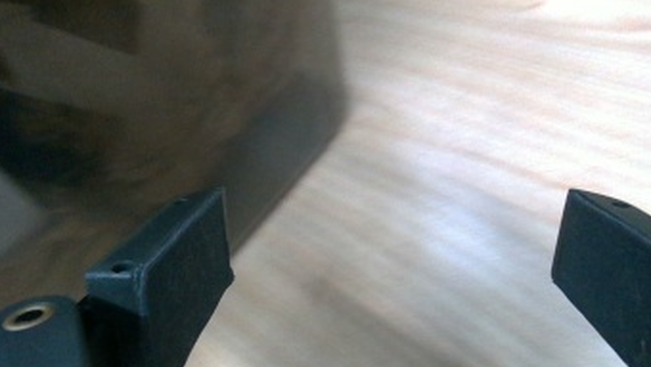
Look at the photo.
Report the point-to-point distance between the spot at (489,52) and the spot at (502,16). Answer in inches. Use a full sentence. Measured point to point, the spot at (489,52) and the spot at (502,16) are 1.0 inches apart.
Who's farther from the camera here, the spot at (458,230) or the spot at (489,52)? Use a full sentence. Of the spot at (458,230) and the spot at (489,52), the one sitting further away is the spot at (489,52).
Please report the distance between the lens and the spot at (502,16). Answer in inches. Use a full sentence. The camera is separated from the spot at (502,16) by 7.8 inches.
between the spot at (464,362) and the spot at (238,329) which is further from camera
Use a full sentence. Between the spot at (238,329) and the spot at (464,362), the one that lies farther from the camera is the spot at (238,329).
